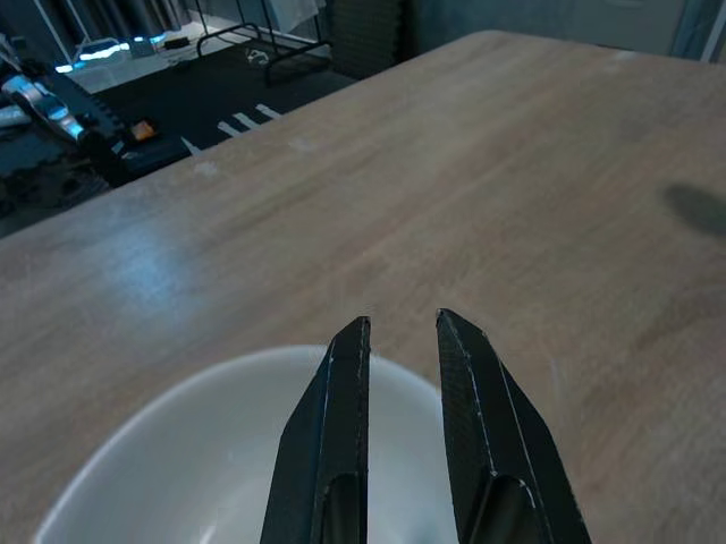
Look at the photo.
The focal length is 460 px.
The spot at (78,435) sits two hundred fifteen millimetres from the camera.
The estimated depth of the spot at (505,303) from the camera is two hundred forty-three millimetres.
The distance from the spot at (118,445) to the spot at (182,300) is one hundred thirty-six millimetres.
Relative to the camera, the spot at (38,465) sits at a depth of two hundred six millimetres.
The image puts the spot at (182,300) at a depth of two hundred seventy-eight millimetres.
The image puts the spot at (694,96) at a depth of three hundred ninety-seven millimetres.
